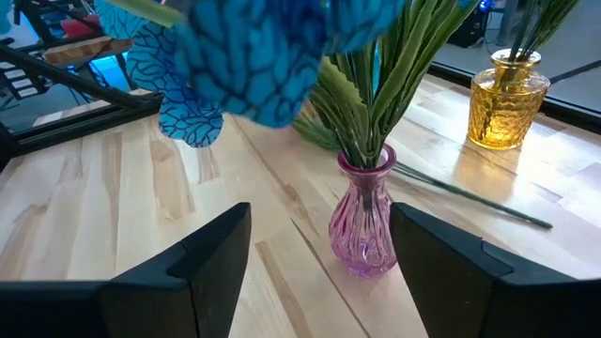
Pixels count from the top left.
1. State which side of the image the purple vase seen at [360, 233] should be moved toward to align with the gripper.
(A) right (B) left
B
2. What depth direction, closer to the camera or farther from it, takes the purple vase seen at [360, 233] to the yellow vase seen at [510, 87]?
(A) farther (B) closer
A
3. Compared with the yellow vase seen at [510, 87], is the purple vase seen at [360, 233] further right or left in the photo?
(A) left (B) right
A
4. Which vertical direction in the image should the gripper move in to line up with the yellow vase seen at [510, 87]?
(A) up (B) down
A
